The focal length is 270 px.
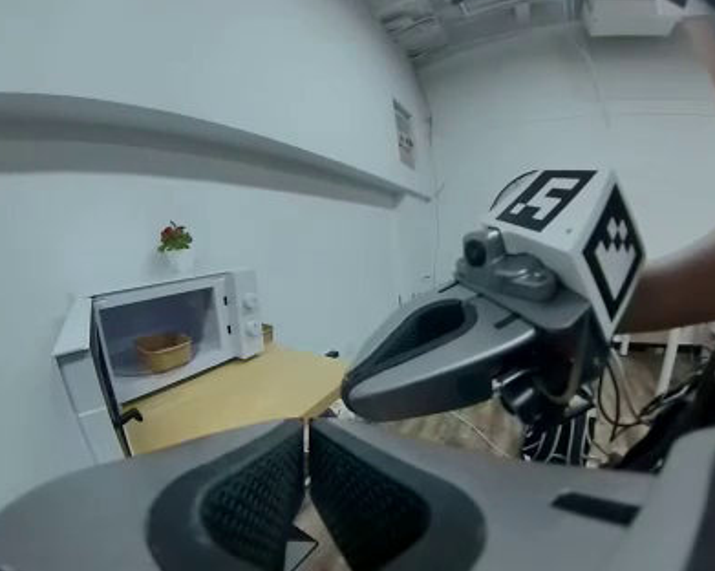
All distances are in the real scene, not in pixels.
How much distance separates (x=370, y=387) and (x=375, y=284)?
77.37 inches

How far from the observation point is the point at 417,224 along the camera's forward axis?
264.8cm

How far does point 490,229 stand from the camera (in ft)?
0.572

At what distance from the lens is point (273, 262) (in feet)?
3.995

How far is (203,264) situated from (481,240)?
38.48 inches

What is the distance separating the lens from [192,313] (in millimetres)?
696

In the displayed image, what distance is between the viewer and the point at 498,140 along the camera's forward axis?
2.557 m

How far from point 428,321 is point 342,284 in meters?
1.539

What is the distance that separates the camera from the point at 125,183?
0.640m

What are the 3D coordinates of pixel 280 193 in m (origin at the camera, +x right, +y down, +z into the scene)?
(-0.357, -0.446, 1.240)

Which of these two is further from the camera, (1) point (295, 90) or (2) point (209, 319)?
(1) point (295, 90)

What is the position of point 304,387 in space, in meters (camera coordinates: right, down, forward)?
(-0.119, 0.240, 0.619)

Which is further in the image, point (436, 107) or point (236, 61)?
point (436, 107)

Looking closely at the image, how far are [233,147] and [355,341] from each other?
1.404 meters

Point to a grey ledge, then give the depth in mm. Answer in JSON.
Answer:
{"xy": [79, 125], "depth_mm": 488}

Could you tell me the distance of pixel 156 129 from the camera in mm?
681

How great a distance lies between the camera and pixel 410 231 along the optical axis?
2.548 m
